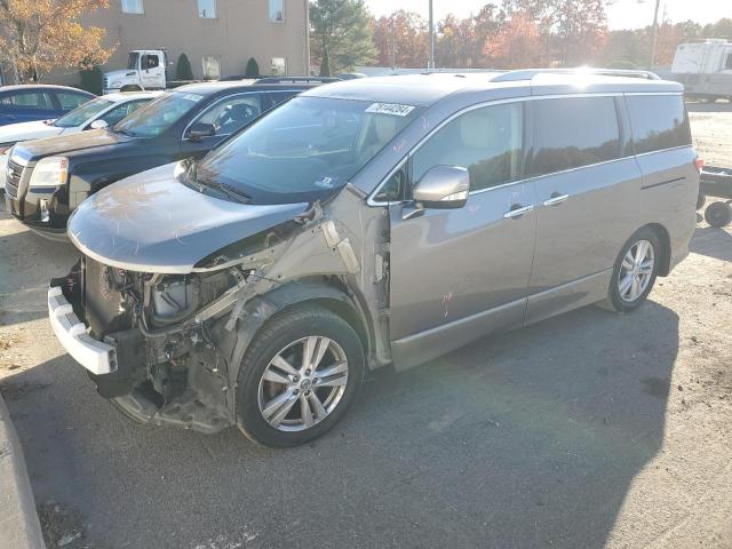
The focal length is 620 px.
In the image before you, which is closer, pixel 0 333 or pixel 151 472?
pixel 151 472

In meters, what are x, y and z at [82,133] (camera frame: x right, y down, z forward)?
(-3.42, -1.71, 7.48)

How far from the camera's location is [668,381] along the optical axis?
4.29 metres

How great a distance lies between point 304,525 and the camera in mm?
2879

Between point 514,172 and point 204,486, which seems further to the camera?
point 514,172

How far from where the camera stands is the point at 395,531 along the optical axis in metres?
2.85

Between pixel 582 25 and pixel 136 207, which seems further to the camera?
pixel 582 25

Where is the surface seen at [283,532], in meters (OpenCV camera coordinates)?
(-0.38, 1.18, 2.84)

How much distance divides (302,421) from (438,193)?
1.47m

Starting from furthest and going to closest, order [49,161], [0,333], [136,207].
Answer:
[49,161] → [0,333] → [136,207]

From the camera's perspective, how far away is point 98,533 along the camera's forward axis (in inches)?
111

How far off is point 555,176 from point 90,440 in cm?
339

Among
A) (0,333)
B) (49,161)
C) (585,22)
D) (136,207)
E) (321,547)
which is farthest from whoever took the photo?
(585,22)

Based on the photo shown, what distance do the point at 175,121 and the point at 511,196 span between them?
4450mm

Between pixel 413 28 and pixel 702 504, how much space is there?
70.3 m

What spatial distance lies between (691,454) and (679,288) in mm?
3050

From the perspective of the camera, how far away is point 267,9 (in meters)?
32.4

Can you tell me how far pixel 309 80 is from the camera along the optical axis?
8.62 metres

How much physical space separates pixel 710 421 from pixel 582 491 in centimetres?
124

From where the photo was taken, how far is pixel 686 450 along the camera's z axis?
3520 mm

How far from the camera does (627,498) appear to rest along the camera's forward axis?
3.11 meters

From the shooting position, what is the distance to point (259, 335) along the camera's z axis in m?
3.12

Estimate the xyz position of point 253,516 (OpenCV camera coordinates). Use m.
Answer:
(-0.53, 1.15, 2.94)
